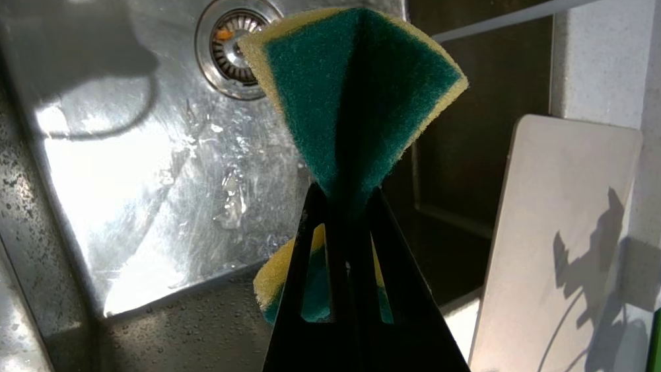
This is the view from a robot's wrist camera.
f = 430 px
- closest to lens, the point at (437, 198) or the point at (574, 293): The point at (574, 293)
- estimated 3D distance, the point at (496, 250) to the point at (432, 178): 8 inches
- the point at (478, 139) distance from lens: 22 inches
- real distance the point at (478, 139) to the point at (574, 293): 9 inches
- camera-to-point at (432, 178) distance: 25 inches
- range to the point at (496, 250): 18 inches
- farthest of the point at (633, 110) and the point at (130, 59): The point at (633, 110)
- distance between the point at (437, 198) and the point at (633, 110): 10 inches
